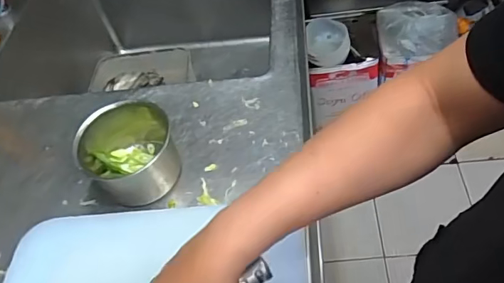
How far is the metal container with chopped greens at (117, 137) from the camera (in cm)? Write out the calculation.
Opposite edges: (72, 154), (178, 154)
Actual span ≈ 14.1 cm
Span in pixels = 178 - 72 = 106 px
Focal length ≈ 460 px
Depth = focal length × actual span / span in pixels = 460 × 14.1 / 106 = 61.2 cm
